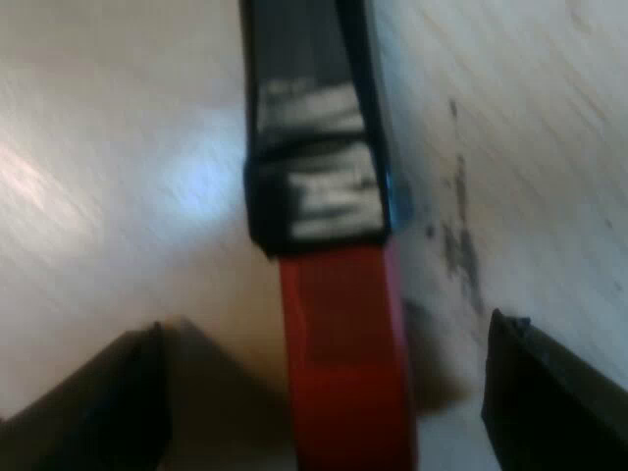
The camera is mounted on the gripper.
<question>What's the z-distance of the dark handle @ (314, 97) from the camera, in millimetres?</question>
<answer>97</answer>
<question>What distance is pixel (286, 295) from the camera at, in millimetres?</question>
<answer>97</answer>
<question>What's the 3D distance pixel (286, 295) to the dark handle @ (314, 97), in millimetres?</question>
<answer>32</answer>
<question>does pixel (321, 310) sit closer to the lens than pixel (15, 254) does</question>
<answer>Yep</answer>
<question>How far off is pixel (15, 254) from pixel (320, 225), in millimetres?</question>
<answer>69</answer>
<question>Pixel (120, 317) farther than pixel (320, 225) by, in millimetres?</question>
<answer>30</answer>
